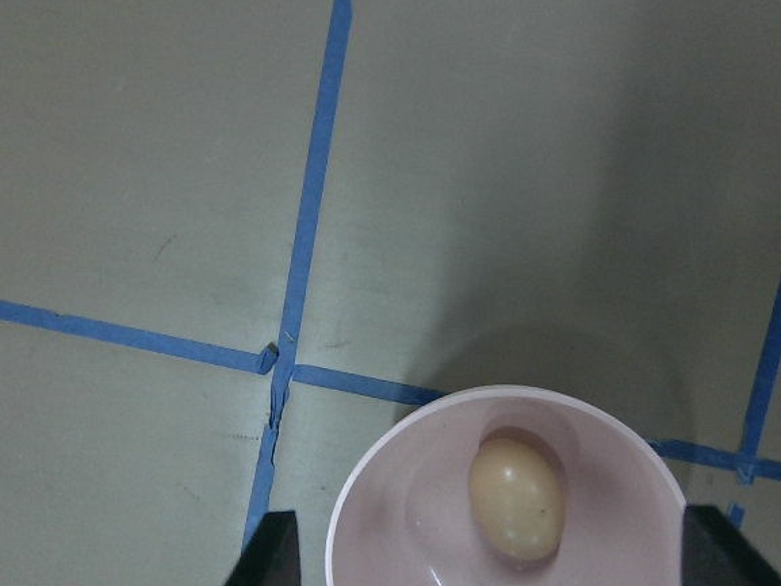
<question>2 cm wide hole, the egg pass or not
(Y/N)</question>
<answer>N.</answer>
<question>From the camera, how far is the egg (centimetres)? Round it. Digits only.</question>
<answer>28</answer>
